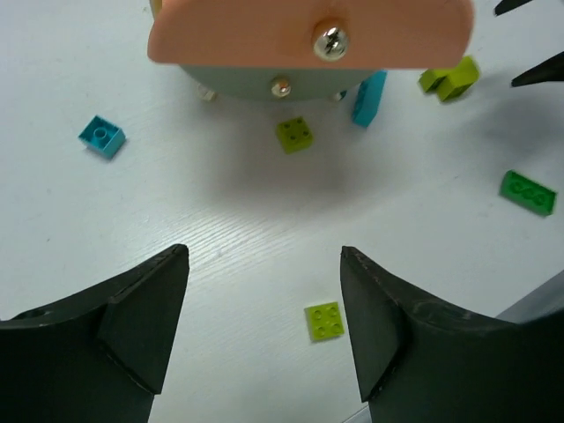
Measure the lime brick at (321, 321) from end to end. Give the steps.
Physical span: about 3.3 cm
Edges: (308, 325), (340, 318)
Apparent span = sqrt((340 - 308)^2 + (325 - 318)^2) = 33 px
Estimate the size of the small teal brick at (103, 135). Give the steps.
Physical span: about 3.5 cm
Edges: (93, 150), (113, 124)
Apparent span = sqrt((113 - 93)^2 + (150 - 124)^2) = 33 px
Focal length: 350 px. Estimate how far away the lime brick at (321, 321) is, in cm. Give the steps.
Depth = focal length * physical span / apparent span = 350 * 3.3 / 33 = 35.0 cm
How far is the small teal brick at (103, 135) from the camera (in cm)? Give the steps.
Depth = focal length * physical span / apparent span = 350 * 3.5 / 33 = 37.1 cm
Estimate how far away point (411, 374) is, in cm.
7.2
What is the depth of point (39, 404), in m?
0.06
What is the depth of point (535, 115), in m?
0.46
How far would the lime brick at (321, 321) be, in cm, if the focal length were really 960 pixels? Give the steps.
Depth = focal length * physical span / apparent span = 960 * 3.3 / 33 = 96.0 cm
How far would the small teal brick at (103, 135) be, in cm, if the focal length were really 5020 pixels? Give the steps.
Depth = focal length * physical span / apparent span = 5020 * 3.5 / 33 = 532.4 cm
